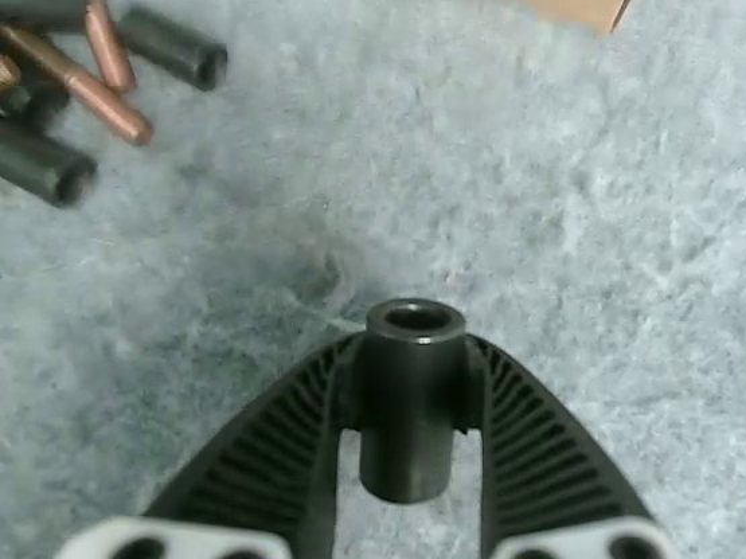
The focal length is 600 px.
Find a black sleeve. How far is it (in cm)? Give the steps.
Position in the image: (407, 432)
Endpoints: (411, 503), (418, 299)
Size in pixels = √((418 - 411)² + (503 - 299)²) = 204 px
True size ≈ 3.8 cm
Depth = focal length · true size / size in pixels = 600 · 3.8 / 204 = 11.2 cm
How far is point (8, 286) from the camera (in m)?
0.179
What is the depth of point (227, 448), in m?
0.084
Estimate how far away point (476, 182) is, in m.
0.208
